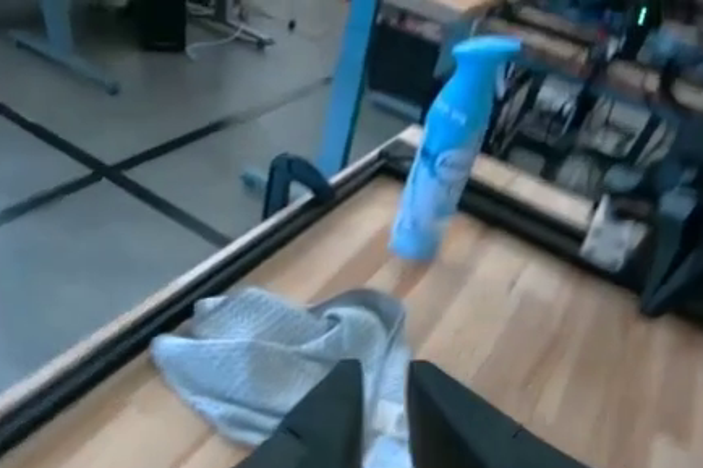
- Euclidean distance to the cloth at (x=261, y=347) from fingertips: 31.3 centimetres
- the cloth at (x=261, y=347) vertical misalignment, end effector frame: down by 12.3 centimetres
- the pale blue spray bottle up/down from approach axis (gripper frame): up by 5.0 centimetres
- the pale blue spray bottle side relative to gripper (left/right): right
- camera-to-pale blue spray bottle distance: 49.0 centimetres
